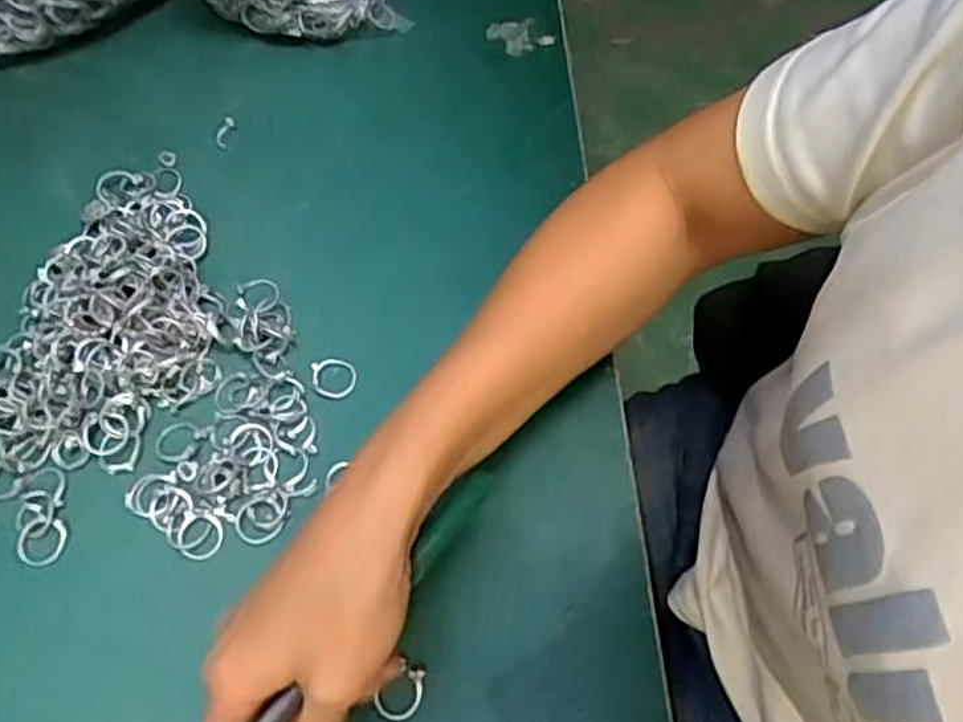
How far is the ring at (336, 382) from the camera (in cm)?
42.5
